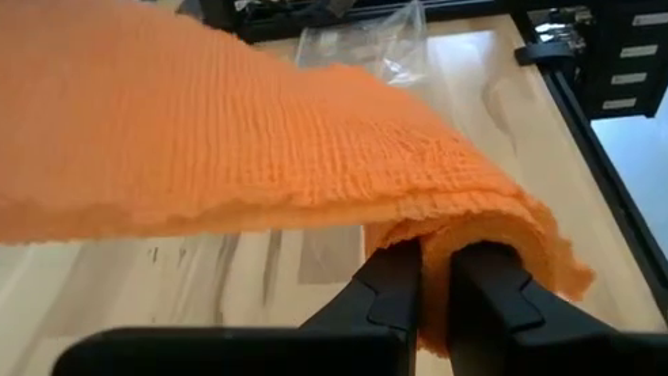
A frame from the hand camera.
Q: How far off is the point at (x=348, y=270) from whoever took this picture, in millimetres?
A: ~314 mm.
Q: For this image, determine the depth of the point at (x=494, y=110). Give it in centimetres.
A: ~40.1 cm.
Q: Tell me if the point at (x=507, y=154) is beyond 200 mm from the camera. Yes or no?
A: Yes.
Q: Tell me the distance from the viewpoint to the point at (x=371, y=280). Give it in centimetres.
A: ~7.5 cm.
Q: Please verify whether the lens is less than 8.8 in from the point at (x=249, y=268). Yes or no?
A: No.
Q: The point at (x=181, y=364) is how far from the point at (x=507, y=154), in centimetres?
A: ~36.3 cm.
